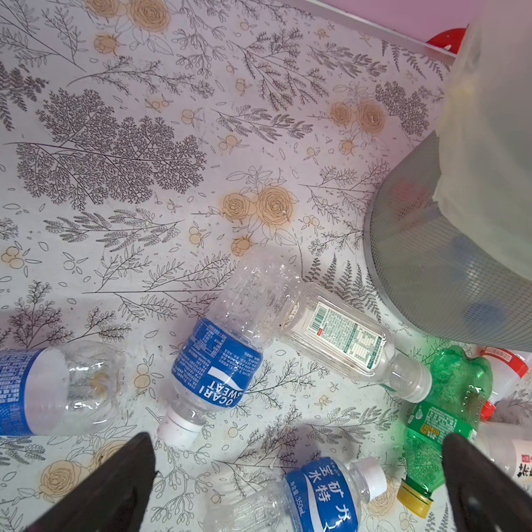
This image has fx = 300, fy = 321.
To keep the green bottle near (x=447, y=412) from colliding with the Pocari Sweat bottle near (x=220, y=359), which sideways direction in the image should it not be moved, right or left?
left
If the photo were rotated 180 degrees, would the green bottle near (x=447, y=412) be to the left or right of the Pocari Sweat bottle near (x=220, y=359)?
left
